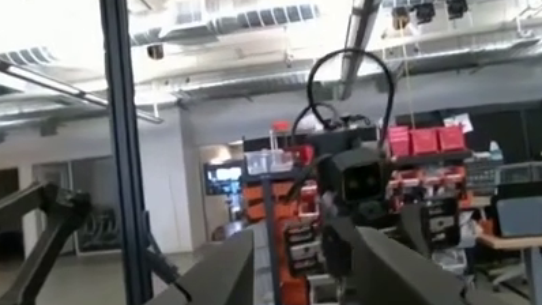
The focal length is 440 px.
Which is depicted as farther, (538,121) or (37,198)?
(538,121)

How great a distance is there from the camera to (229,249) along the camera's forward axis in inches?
3.50

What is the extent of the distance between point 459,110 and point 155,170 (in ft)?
11.605

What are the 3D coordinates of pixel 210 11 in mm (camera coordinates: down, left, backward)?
(-1231, 536, -3881)

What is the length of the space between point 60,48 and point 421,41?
143.25 inches

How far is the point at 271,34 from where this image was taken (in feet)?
15.080

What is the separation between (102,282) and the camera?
4.587 meters

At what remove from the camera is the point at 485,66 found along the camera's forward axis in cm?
497.5

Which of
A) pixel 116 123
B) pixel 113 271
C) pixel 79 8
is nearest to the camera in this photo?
pixel 116 123

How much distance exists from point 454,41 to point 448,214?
4802 millimetres

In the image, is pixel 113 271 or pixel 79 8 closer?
pixel 79 8

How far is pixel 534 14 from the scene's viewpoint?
4.584 metres

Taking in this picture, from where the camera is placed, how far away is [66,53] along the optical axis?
4.141 meters

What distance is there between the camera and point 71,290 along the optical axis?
4.397 m

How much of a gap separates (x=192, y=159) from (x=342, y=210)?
4867 mm

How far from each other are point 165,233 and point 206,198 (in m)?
0.630

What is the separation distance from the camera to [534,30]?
15.332 ft

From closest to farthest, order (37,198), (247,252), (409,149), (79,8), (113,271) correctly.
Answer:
(247,252) < (37,198) < (409,149) < (79,8) < (113,271)

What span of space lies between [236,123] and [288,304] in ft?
9.227

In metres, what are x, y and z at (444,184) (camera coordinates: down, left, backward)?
(0.164, -0.876, -2.235)

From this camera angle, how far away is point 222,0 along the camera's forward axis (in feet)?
12.815

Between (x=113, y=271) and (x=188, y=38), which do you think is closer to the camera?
(x=188, y=38)

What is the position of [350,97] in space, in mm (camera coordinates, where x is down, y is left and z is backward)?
(-603, -875, -4906)
